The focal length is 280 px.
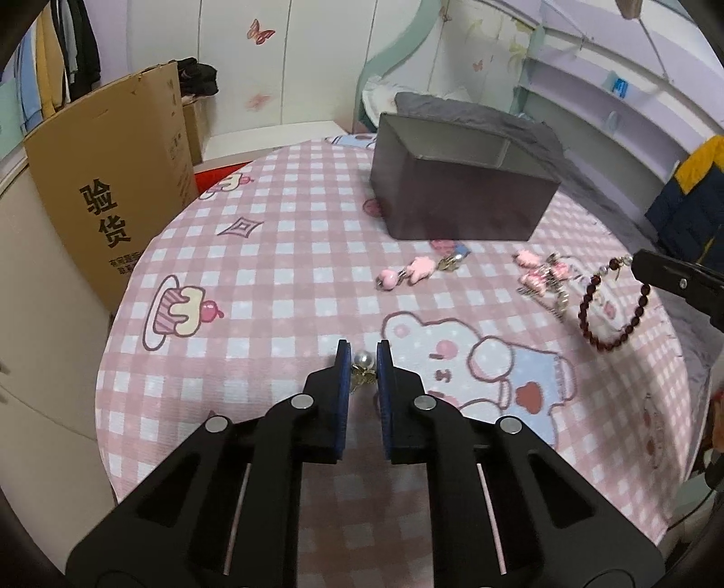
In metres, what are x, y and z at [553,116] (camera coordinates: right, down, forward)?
(1.227, -1.056, 1.275)

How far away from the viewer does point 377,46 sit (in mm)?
1005

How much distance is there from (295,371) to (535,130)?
5.629ft

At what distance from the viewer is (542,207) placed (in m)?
0.196

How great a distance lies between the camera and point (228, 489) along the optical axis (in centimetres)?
4.8

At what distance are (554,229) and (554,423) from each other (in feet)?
0.716

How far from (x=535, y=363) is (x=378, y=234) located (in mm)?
140

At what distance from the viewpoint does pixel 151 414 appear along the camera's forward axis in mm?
95

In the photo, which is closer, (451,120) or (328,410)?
(328,410)

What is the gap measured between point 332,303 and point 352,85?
1.384m

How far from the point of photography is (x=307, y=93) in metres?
1.104

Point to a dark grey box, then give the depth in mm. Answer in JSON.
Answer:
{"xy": [457, 190], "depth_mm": 174}

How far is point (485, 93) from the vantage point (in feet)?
4.448

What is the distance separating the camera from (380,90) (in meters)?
1.139

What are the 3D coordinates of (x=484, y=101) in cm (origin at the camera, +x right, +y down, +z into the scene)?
(76.6, -113.2, 140.1)

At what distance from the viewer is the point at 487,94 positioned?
4.474 ft

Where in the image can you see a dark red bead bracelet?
(610, 308)

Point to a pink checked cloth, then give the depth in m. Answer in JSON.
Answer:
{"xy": [271, 253], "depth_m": 0.176}

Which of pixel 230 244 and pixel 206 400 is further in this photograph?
pixel 230 244

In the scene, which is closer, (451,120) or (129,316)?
(129,316)
